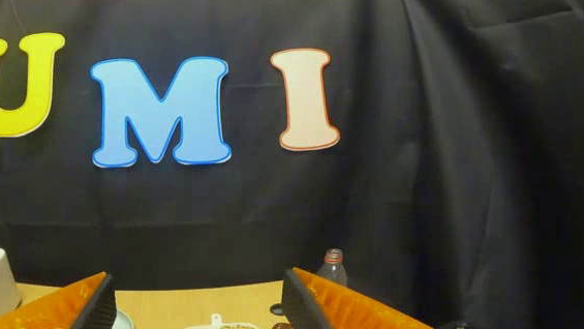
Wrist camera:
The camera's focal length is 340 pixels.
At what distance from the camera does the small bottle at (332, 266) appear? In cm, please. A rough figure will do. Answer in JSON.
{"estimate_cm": 53}
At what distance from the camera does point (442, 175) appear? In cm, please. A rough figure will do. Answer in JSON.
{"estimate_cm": 80}
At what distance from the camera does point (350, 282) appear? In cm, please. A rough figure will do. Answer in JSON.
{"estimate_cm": 89}
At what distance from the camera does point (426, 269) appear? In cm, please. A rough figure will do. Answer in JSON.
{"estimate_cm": 80}
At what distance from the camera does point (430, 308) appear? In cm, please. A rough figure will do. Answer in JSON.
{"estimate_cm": 75}
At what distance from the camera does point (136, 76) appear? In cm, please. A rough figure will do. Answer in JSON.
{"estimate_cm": 71}
